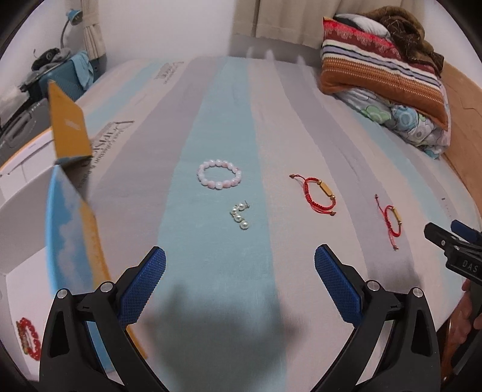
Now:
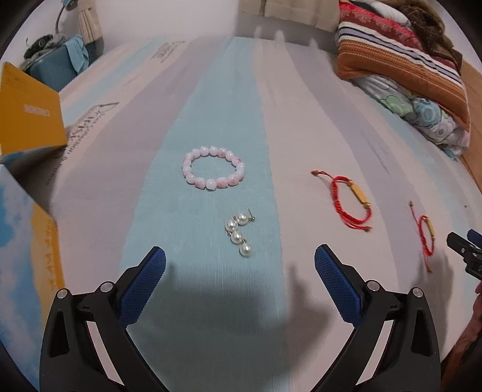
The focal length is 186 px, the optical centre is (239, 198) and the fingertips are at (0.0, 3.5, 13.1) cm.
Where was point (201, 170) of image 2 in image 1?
[211, 176]
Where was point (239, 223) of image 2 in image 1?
[239, 209]
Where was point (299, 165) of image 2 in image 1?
[281, 171]
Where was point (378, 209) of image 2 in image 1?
[343, 200]
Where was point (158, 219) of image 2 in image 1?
[183, 209]
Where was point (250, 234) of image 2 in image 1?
[247, 215]
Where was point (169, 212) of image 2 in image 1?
[190, 203]
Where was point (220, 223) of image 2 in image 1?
[226, 210]
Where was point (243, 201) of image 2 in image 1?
[241, 196]
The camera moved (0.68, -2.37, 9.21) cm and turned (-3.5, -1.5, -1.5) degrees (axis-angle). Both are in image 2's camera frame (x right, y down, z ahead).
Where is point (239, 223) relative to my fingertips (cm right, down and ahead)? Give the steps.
In image 1: (239, 209)
Lens distortion: small
Without the rotation = (239, 209) rotated by (3.5, 1.5, 1.5) degrees = (244, 198)
Parallax in y = 198 - 223 = -25 px
Pixels from centre = 198 - 198 = 0 px
Depth = (focal length × move down - pixels from centre × move ahead) / parallax = (186 × (-2.37) - 0 × 9.21) / (-25) = (-440.82 - 0) / (-25) = -440.82 / (-25) = 17.6 cm
Right of the camera = (x - centre x) × depth / focal length = (239 - 239) × 17.6 / 186 = 0.0 cm
Down from the camera = (y - centre y) × depth / focal length = (223 - 198) × 17.6 / 186 = 2.4 cm
From the fingertips = (right, down, depth) - fingertips = (0.0, 2.4, 17.6) - (0.0, 3.5, 13.1) = (0.0, -1.1, 4.5) cm
Between the fingers? no
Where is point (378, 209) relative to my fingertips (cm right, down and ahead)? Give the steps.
In image 1: (343, 200)
Lens distortion: too large to triangulate
Estimated depth ≈ 20.1 cm
Right of the camera ≈ 19.0 cm
Down from the camera ≈ 1.5 cm
From the fingertips = (right, down, depth) - fingertips = (19.0, 1.5, 20.1) - (0.0, 3.5, 13.1) = (19.0, -2.0, 7.0) cm
Between the fingers? no
